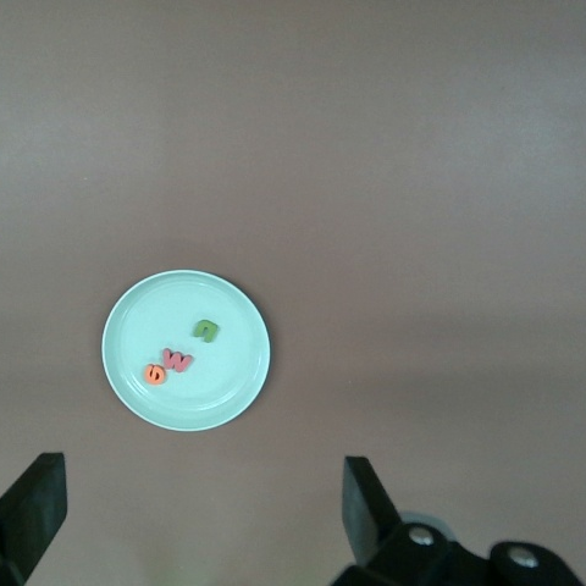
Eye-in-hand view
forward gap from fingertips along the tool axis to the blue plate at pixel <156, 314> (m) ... 0.408
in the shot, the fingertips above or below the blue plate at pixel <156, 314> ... below
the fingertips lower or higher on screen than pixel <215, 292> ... lower
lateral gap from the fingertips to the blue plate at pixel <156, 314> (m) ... left 0.085
